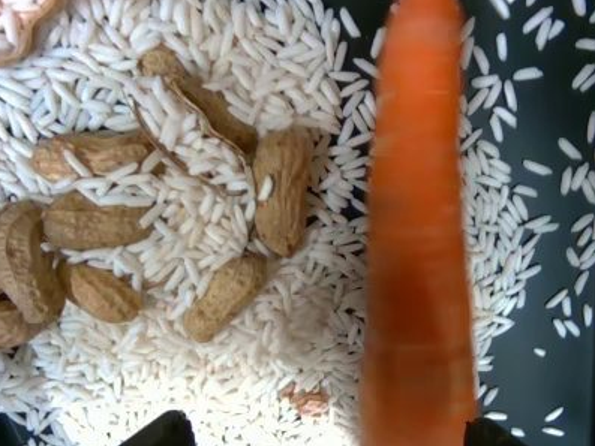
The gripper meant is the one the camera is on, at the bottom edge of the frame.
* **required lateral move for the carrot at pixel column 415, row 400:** right
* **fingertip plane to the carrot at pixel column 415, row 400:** 14 millimeters
